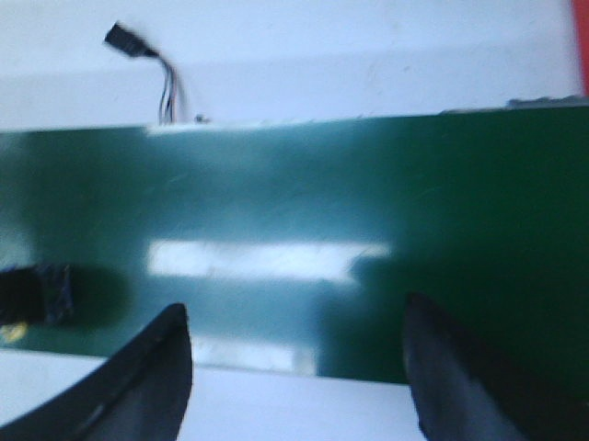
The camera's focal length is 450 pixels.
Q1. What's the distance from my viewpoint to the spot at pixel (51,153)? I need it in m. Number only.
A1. 0.289

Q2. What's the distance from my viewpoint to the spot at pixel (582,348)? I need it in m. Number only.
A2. 0.219

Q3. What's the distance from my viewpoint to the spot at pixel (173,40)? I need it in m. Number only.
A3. 0.363

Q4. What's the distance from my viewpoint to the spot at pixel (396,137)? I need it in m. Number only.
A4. 0.248

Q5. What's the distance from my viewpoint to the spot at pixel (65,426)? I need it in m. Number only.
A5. 0.065

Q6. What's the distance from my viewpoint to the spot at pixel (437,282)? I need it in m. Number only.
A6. 0.235

